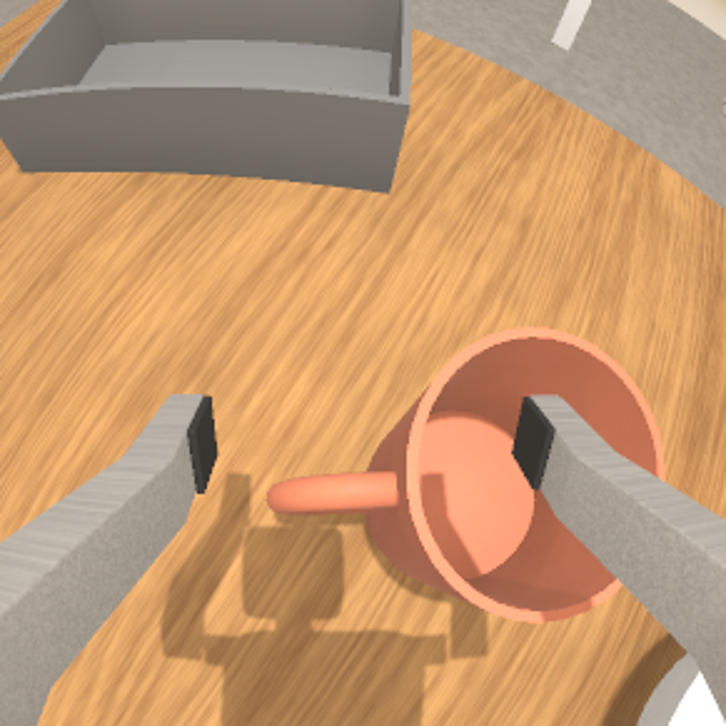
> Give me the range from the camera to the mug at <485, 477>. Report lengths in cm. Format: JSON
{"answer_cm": 20}
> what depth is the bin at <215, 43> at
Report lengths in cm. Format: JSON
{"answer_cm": 29}
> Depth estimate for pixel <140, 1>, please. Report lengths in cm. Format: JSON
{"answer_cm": 25}
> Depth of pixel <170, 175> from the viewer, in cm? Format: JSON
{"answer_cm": 24}
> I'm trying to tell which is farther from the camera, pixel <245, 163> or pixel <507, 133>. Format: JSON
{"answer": "pixel <507, 133>"}
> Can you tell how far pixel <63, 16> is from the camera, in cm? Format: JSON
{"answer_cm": 22}
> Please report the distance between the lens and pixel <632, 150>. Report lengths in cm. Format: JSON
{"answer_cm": 30}
